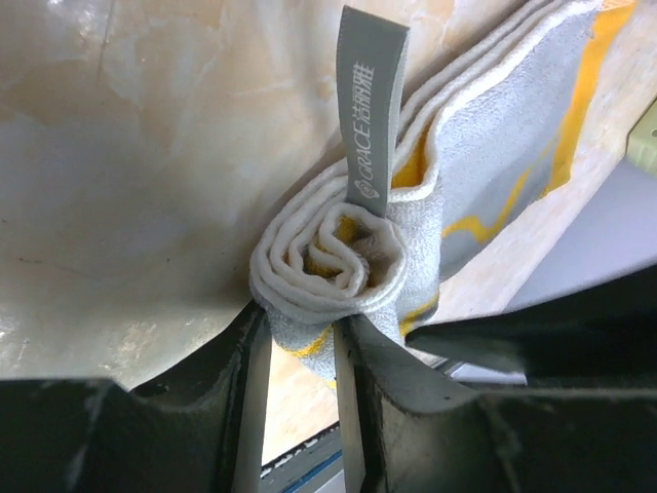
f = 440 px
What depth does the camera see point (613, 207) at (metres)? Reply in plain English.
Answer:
From the lens, point (613, 207) is about 0.737 metres away.
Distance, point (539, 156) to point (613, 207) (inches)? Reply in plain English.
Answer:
distance from point (539, 156) to point (613, 207) is roughly 24.7 inches
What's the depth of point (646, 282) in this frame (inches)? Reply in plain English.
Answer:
Point (646, 282) has a depth from the camera of 7.2 inches.
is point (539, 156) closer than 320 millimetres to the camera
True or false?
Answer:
True.
